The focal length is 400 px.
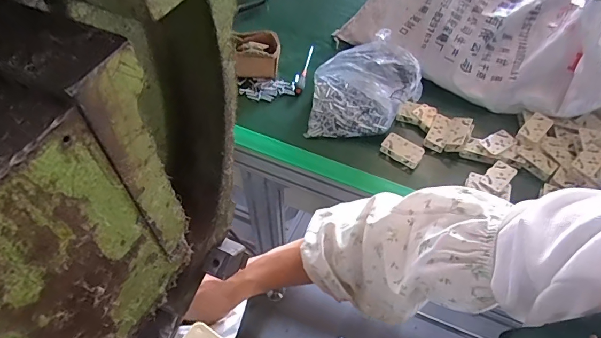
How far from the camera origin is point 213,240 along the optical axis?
251mm

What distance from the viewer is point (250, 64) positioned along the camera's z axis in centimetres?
91.3

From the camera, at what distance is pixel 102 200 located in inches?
5.64

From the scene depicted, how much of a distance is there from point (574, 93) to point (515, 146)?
0.538 ft

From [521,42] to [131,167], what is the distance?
0.98 m

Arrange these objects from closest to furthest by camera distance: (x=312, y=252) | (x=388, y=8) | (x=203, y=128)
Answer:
(x=203, y=128)
(x=312, y=252)
(x=388, y=8)

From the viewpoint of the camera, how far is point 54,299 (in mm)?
136

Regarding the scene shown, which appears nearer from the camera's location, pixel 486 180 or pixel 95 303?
pixel 95 303

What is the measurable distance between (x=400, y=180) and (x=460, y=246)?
21.59 inches

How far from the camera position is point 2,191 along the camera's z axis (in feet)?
0.35

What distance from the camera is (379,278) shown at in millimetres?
385

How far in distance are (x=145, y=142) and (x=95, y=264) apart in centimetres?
4.8

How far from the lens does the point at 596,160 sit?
0.71m

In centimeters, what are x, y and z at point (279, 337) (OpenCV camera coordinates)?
(-7.0, 58.2, 136.3)

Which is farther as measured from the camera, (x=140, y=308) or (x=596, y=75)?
(x=596, y=75)

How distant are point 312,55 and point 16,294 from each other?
3.044 ft

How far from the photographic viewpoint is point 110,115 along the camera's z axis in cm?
13.4

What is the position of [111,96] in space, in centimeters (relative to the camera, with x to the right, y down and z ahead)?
(-5.9, -2.3, 13.2)

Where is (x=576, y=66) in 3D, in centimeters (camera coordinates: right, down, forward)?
(60.4, -22.4, 83.9)

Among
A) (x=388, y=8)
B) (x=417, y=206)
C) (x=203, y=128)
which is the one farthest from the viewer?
(x=388, y=8)

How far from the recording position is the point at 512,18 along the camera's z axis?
0.89 meters

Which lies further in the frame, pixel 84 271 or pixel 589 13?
pixel 589 13

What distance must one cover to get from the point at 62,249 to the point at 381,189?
64.8cm
